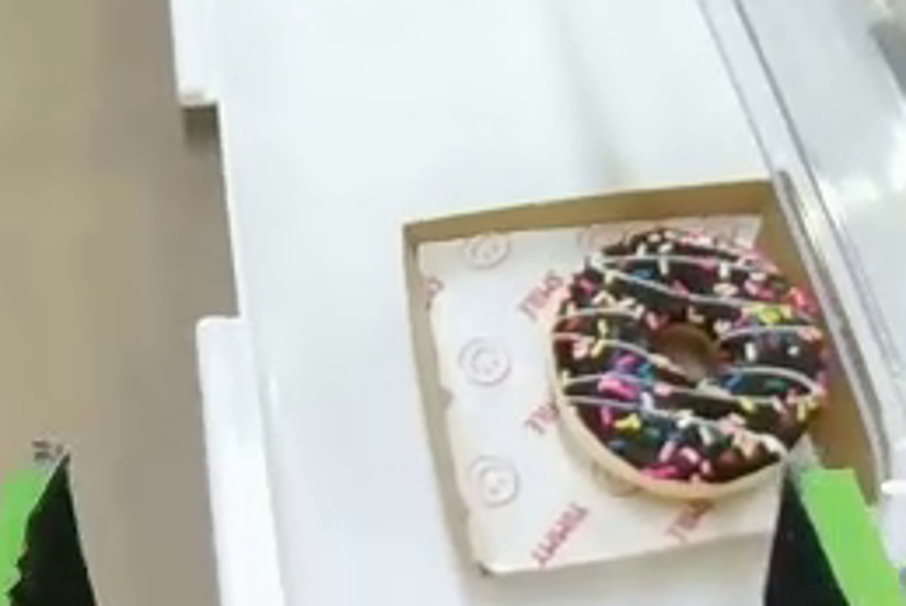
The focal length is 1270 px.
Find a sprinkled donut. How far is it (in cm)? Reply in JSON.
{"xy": [690, 348], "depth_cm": 40.2}
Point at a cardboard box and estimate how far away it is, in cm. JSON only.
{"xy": [526, 502], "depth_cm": 40.2}
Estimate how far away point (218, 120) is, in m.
0.511
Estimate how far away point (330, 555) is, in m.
0.394
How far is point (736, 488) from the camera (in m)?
0.387
